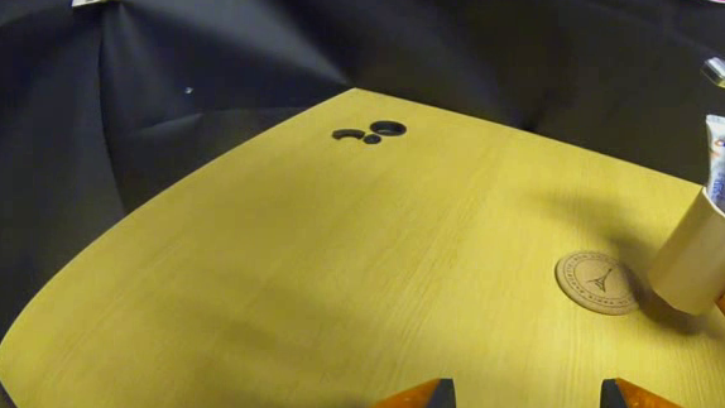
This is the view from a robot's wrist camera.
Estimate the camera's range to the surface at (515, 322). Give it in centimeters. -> The z-distance from the camera to the surface at (515, 322) is 29.0 centimeters.
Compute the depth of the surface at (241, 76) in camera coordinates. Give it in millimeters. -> The range from the camera to the surface at (241, 76) is 661 millimeters.
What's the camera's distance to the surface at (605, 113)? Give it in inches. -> The camera sees the surface at (605, 113) at a depth of 20.4 inches.
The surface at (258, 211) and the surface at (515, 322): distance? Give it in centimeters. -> In the real scene, the surface at (258, 211) and the surface at (515, 322) are separated by 27.2 centimeters, point to point.
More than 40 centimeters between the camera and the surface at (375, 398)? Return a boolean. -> false
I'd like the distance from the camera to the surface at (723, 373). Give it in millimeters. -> In camera coordinates, the surface at (723, 373) has a depth of 208 millimeters.
